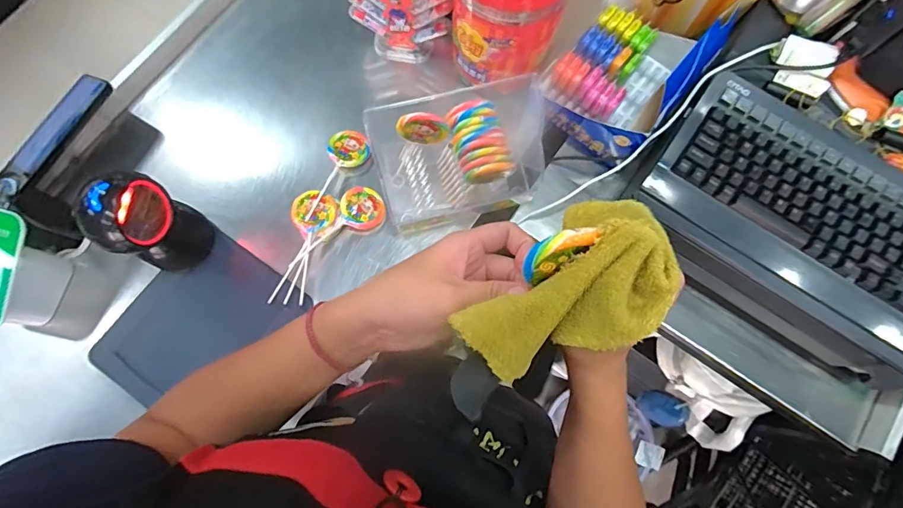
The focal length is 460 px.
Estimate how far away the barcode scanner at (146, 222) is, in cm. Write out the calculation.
Edges: (85, 186), (206, 258)
Actual size ≈ 17.5 cm
Apparent size = √((206 - 85)² + (258 - 186)²) = 141 px
Distance = focal length · actual size / apparent size = 460 · 17.5 / 141 = 57.1 cm
